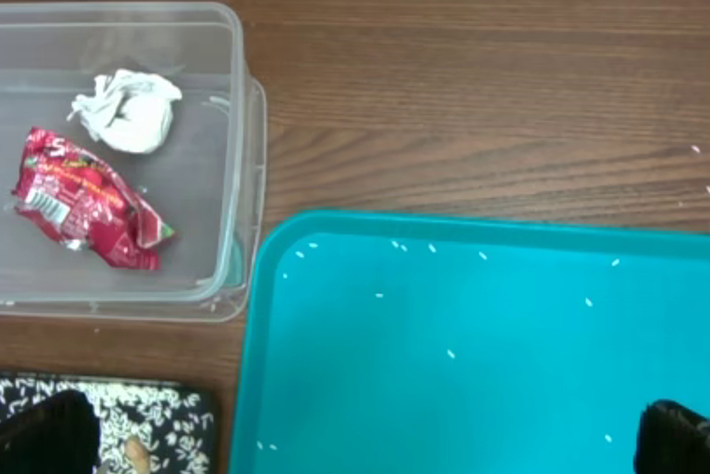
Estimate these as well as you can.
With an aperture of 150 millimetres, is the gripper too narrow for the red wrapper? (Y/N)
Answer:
N
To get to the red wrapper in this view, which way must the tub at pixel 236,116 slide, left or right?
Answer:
left
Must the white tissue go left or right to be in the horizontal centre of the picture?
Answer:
right
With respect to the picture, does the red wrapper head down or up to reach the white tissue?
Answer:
up
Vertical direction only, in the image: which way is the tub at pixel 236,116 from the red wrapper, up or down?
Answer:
up
